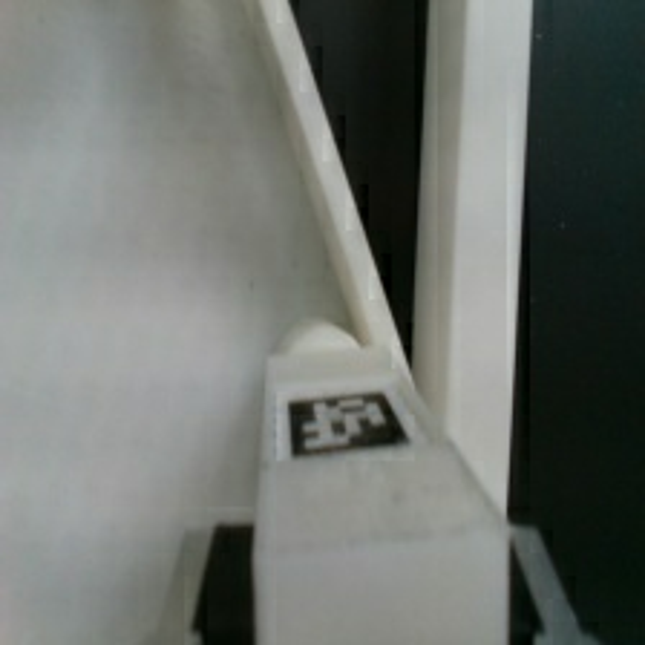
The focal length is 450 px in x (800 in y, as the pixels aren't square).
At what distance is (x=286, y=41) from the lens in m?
0.129

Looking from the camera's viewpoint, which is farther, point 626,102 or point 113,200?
point 626,102

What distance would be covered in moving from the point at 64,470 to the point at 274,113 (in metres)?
0.088

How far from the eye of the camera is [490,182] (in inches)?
5.07

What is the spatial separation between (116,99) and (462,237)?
10.4 centimetres

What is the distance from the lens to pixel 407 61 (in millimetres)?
154

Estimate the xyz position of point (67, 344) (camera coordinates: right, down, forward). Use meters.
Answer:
(-0.078, 0.004, 0.137)

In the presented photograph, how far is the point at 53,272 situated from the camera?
13.5 cm

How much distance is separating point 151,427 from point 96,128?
0.053 meters

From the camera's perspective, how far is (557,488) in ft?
0.552

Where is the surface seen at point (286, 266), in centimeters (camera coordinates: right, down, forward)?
(-1.3, -0.9, 14.6)

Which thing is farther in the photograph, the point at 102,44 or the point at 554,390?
the point at 554,390

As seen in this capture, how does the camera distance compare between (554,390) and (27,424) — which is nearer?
(27,424)

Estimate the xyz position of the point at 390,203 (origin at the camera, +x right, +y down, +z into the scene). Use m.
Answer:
(0.021, -0.022, 0.154)

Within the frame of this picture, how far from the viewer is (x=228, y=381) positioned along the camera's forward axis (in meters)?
0.144

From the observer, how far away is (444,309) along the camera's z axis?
133mm

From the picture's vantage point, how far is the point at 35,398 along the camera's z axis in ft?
0.445

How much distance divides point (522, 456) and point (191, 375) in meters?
0.117

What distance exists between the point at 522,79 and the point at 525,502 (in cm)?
8.6

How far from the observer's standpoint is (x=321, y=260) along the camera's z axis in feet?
0.483

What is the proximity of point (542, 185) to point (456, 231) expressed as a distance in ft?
0.184
